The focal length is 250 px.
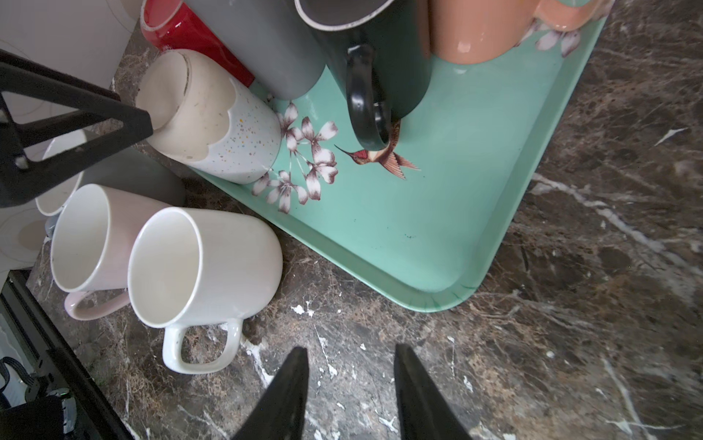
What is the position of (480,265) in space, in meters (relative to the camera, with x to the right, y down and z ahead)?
(0.089, 0.031, 0.169)

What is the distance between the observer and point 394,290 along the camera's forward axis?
191 millimetres

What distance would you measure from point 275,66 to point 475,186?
202mm

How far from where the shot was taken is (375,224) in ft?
0.70

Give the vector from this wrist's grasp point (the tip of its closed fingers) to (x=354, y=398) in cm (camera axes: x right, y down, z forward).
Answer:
(0.3, 8.8, 10.6)

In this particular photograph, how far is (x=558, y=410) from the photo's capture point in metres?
0.16

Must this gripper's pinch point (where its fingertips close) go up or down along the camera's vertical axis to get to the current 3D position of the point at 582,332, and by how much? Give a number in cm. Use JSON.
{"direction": "down", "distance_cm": 1.9}

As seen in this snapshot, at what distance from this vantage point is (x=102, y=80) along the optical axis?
46.1cm

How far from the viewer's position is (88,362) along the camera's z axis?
0.33 m

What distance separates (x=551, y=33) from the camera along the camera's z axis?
7.50 inches

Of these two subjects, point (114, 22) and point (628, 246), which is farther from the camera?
point (114, 22)

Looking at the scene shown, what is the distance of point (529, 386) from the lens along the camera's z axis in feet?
0.54

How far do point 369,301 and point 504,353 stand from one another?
101 mm

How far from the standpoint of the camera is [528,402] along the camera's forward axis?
162mm

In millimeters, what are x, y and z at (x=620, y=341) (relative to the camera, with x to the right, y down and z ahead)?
(166, 71, 151)

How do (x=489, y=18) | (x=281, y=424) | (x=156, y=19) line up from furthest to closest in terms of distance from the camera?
(x=156, y=19), (x=489, y=18), (x=281, y=424)

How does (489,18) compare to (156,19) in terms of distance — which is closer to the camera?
(489,18)

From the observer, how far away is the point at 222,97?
194mm

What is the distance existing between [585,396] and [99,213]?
0.40 m

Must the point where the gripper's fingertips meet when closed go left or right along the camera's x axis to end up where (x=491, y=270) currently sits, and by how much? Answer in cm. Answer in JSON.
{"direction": "right", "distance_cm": 10.4}

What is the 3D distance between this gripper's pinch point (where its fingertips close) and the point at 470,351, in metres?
0.13

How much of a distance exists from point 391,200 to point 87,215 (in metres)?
0.27

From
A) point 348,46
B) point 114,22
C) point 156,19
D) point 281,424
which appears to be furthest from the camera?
point 114,22

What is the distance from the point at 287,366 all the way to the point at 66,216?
0.27 metres

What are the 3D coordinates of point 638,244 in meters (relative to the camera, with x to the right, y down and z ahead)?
(0.182, 0.016, 0.156)

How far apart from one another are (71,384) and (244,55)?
17.40 inches

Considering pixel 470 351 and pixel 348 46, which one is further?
pixel 470 351
